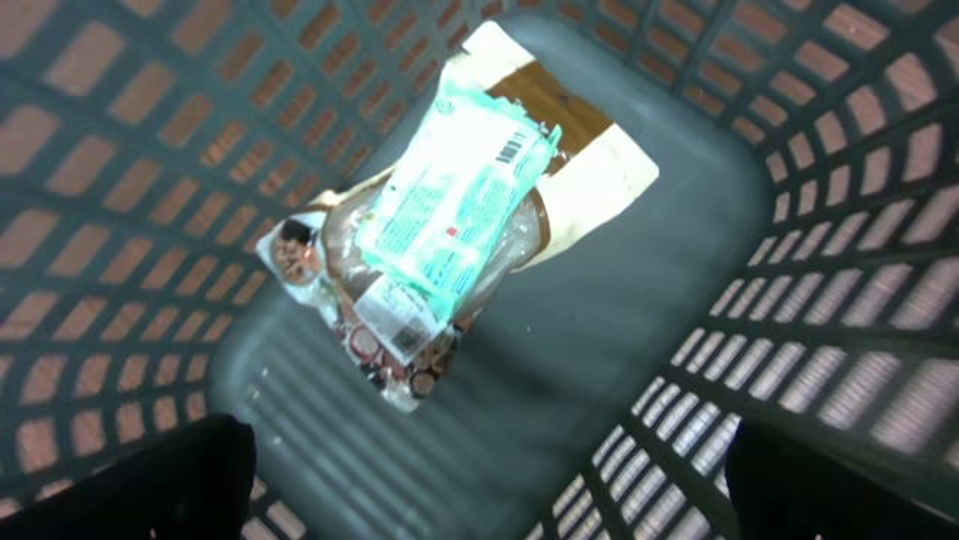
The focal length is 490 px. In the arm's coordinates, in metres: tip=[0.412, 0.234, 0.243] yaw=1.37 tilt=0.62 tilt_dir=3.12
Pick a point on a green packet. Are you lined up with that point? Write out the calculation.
Green packet: at (471, 167)
Going straight down, the gripper lands at: (523, 377)
Gap right in the picture ≈ -0.026 m
Gap up in the picture ≈ 0.118 m
Picture right, in the arm's axes = (cos(yaw), sin(yaw)) = (cos(1.37), sin(1.37)) = (0.199, 0.980)
Picture up, in the arm's axes = (-sin(yaw), cos(yaw)) = (-0.980, 0.199)
Move = gap right · picture right + gap up · picture up = -0.026 · (0.199, 0.980) + 0.118 · (-0.980, 0.199) = (-0.121, -0.002) m
Goal = tip + move = (0.412, 0.234) + (-0.121, -0.002) = (0.291, 0.232) m
Length of the move = √((-0.121)² + (-0.002)²) = 0.121 m
Lined up (within 0.02 m)? 0.121 ≥ 0.02, so no
